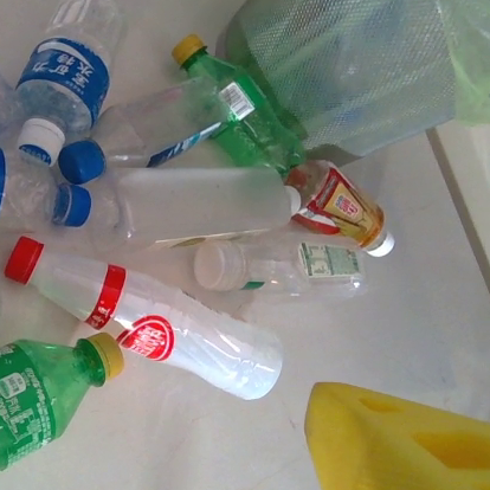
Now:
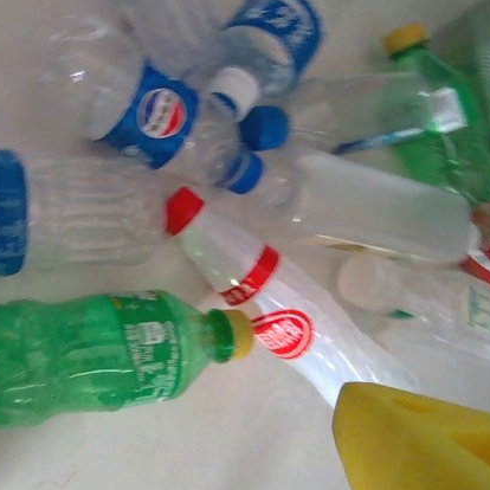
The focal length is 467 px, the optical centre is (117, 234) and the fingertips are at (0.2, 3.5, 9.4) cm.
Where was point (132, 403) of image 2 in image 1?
[17, 456]
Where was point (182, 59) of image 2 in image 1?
out of view
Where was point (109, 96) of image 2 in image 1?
out of view
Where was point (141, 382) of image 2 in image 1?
[16, 434]
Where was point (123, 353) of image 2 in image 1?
out of view
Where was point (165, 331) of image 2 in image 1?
[26, 379]
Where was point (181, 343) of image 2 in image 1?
[44, 384]
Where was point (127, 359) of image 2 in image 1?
out of view
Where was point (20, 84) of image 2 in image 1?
out of view
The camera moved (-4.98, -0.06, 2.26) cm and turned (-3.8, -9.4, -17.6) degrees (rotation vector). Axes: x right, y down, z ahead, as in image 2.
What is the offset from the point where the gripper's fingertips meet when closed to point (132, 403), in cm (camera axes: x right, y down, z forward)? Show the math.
In image 1: (17, 456)
Lens distortion: small
Corrected for the turn = (17, 456) rotated by (3.8, 9.4, 17.6) degrees = (42, 387)
Parallax in x = 42 - 132 = -90 px
Pixels from centre = 42 - 117 = -75 px
Depth = (focal length × move right - pixels from centre × move ahead) / parallax = (467 × (-4.98) - (-75) × 2.26) / (-90) = (-2325.66 - (-169.5)) / (-90) = -2156.16 / (-90) = 24.0 cm
Right of the camera = (x - centre x) × depth / focal length = (132 - 117) × 24.0 / 467 = 0.8 cm
Down from the camera = (y - centre y) × depth / focal length = (403 - 234) × 24.0 / 467 = 8.7 cm
Offset = (right, down, depth) - fingertips = (0.8, 8.7, 24.0) - (0.2, 3.5, 9.4) = (0.6, 5.2, 14.6) cm
If I closed now, would that point be between the fingertips? no
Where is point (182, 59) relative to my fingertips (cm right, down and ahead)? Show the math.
In image 1: out of view, so can't triangulate
Depth ≈ 28.7 cm
Right of the camera = (x - centre x) × depth / focal length = (182 - 117) × 28.7 / 467 = 4.0 cm
Down from the camera = (y - centre y) × depth / focal length = (59 - 234) × 28.7 / 467 = -10.8 cm
Offset = (right, down, depth) - fingertips = (4.0, -10.8, 28.7) - (0.2, 3.5, 9.4) = (3.8, -14.3, 19.3) cm
If I closed now, would that point be between the fingertips? no
